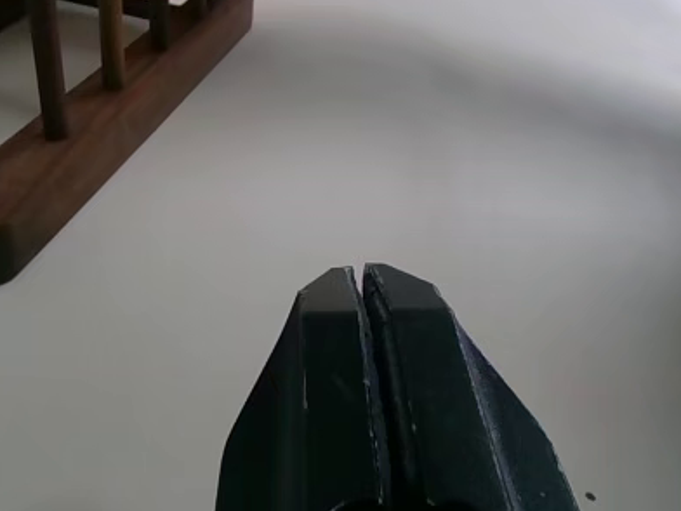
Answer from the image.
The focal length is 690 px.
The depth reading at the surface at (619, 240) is 0.246 m.
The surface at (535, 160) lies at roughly 0.279 m from the camera.
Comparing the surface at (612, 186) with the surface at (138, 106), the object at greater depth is the surface at (612, 186).
